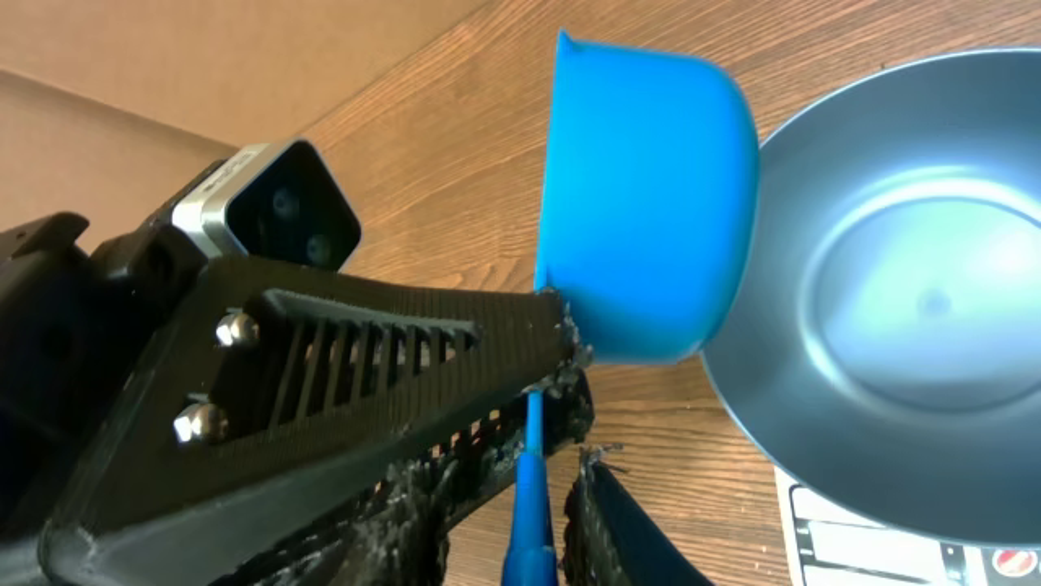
I'd like to know the width of the blue scoop at pixel (x=653, y=157). (Unit: centimetres) Digits only. -> 4.4
What's the distance from my viewpoint to the blue scoop at pixel (x=653, y=157) in centimetres? Digits only. -> 10.5
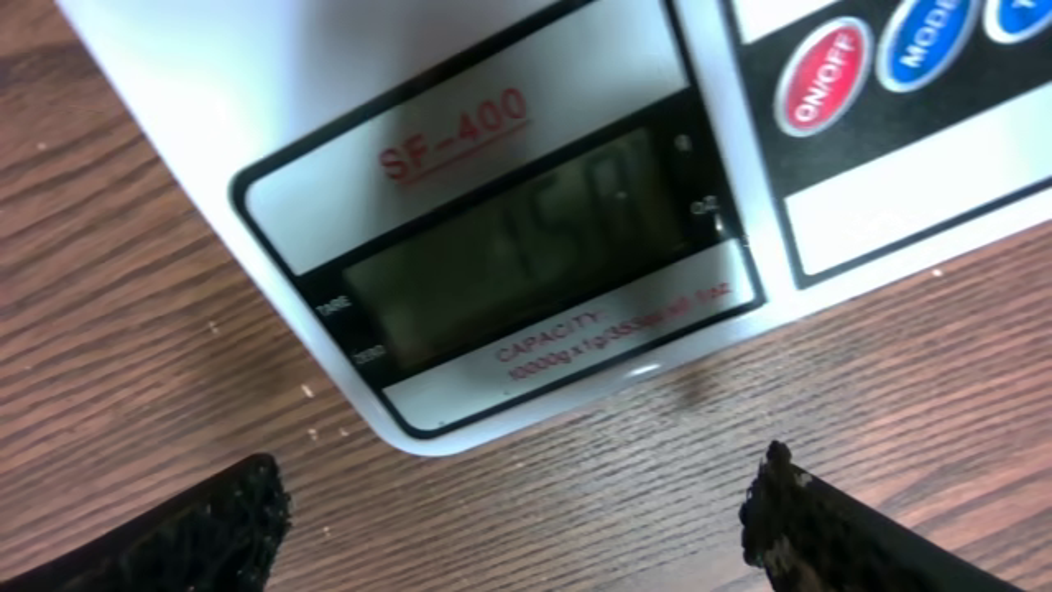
I'd like to know the width of the display at pixel (x=571, y=232). (Unit: centimetres) Digits only. -> 2.1
What's the distance from my viewpoint to the display at pixel (x=571, y=232) in centimetres? Digits only. -> 8.3
